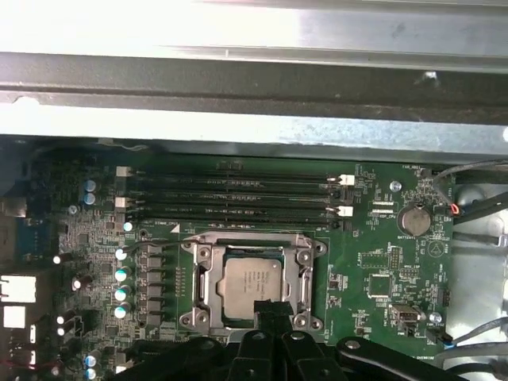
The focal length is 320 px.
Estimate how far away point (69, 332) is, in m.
0.222
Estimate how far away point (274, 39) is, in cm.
24.6
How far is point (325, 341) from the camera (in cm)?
23.1
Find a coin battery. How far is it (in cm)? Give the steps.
Position in the image: (413, 218)
Endpoints: (397, 220), (431, 220)
Span in pixels = 431 - 397 = 34 px
Physical span ≈ 2.4 cm
Distance from the camera = focal length · physical span / span in pixels = 320 · 2.4 / 34 = 22.6 cm
